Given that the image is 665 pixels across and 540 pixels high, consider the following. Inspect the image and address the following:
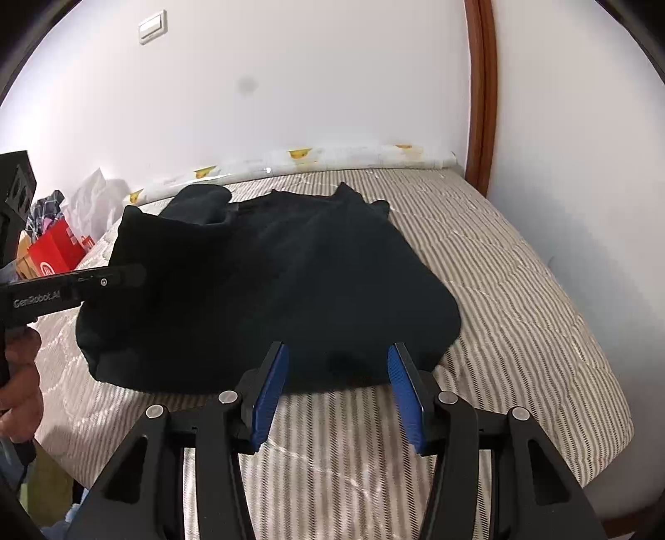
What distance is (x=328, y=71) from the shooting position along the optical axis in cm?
43.1

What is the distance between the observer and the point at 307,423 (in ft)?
0.541

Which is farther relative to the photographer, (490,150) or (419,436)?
(490,150)

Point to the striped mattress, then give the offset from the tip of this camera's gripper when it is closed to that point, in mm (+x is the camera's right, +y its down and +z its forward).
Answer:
(519, 290), offset (202, -25, 115)

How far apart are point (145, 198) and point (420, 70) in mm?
762

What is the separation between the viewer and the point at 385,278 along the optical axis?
22.4cm

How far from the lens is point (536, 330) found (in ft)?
0.666

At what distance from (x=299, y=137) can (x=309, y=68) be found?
172mm

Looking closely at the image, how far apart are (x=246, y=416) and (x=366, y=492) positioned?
121 millimetres

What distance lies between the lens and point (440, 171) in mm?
519

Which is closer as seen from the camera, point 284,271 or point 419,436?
point 419,436

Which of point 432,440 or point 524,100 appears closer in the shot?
point 432,440

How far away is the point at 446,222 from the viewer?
1.164 ft

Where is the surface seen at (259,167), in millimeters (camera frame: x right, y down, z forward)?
(-184, -258, 528)

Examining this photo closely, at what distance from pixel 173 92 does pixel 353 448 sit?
2.508 feet

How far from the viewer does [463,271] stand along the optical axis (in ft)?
0.897

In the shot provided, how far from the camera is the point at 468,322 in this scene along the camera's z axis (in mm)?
221

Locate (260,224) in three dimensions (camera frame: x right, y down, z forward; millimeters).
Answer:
(-107, -76, 329)
